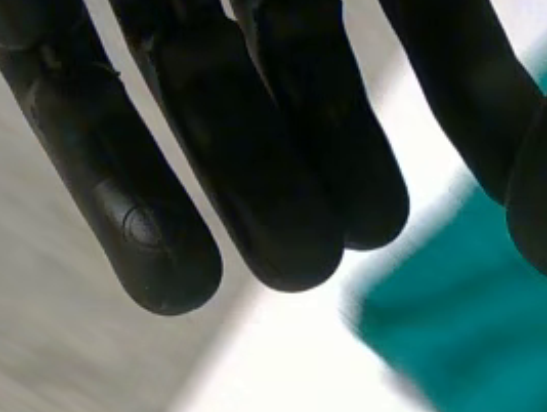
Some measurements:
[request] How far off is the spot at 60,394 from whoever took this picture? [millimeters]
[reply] Roughly 629 mm from the viewpoint.
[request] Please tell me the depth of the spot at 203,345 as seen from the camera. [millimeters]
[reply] 688 mm.
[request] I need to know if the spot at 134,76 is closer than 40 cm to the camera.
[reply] no
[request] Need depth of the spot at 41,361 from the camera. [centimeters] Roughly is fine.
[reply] That's 63 cm.
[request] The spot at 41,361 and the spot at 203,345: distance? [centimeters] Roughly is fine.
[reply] It's about 13 cm.
